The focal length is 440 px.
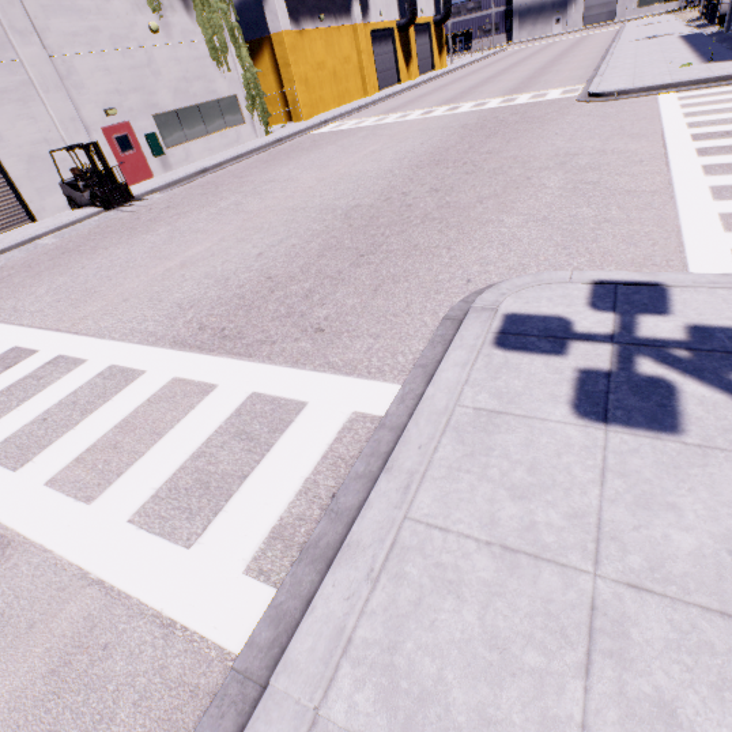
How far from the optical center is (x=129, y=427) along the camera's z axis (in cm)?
525

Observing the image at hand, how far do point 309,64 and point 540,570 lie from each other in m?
34.9

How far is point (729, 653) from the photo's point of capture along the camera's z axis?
2210 millimetres

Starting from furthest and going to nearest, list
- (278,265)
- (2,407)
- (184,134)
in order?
(184,134) → (278,265) → (2,407)

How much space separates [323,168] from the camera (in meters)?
15.9

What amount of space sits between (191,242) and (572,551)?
1109cm

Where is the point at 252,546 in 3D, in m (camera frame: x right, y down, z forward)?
(-0.92, 1.46, 3.60)

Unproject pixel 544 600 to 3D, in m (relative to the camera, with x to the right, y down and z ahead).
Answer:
(1.06, 1.38, 2.58)

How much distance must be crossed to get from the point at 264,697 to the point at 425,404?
8.08 feet

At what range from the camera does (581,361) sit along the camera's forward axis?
4.20 metres

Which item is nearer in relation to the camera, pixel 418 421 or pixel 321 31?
pixel 418 421

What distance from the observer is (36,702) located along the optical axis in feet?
9.87

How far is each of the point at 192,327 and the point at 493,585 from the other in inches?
238

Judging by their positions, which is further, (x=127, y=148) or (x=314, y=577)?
(x=127, y=148)

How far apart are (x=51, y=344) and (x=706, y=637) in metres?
9.21

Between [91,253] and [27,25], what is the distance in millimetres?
10316

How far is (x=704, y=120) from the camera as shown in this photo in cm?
1129

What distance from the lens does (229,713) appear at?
266 centimetres

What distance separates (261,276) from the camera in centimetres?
834

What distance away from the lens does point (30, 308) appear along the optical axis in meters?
9.46

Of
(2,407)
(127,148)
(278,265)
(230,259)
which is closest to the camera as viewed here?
(2,407)

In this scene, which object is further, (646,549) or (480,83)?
(480,83)

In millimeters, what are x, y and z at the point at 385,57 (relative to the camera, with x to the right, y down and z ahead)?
(1804, -28059, 38758)
